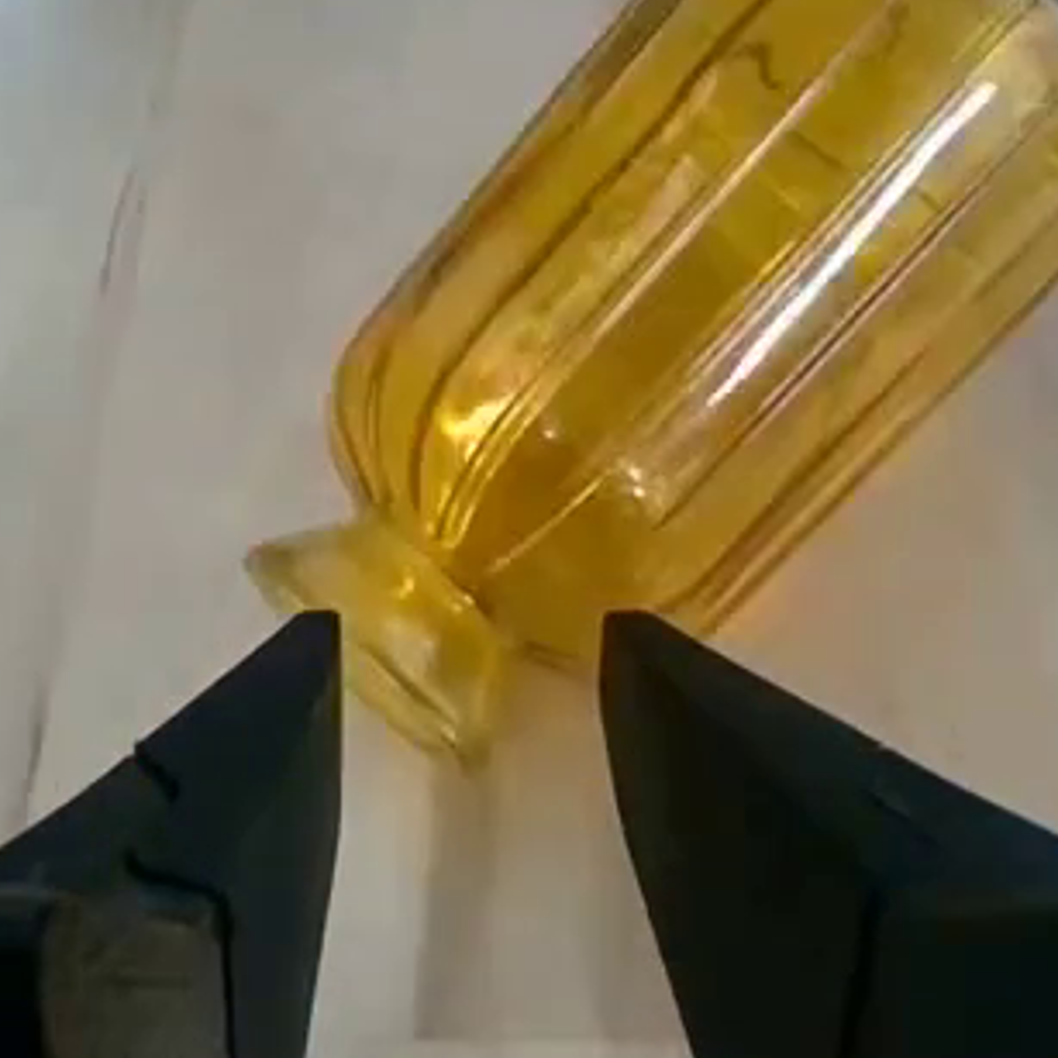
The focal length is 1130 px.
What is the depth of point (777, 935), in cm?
7.2
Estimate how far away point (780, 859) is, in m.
0.071
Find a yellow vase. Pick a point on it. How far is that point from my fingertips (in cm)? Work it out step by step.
Where the fingertips would meet: at (489, 657), depth ≈ 10.9 cm
Yellow vase: at (784, 208), depth ≈ 11.8 cm
Ahead = object depth - fingertip depth = 11.8 - 10.9 = 0.9 cm
Right of the fingertips ≈ 3.2 cm
Down from the fingertips ≈ -4.6 cm
Distance = √(ahead² + right² + down²) = √(0.9² + 3.2² + (-4.6)²) = 5.7 cm
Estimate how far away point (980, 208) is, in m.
0.124
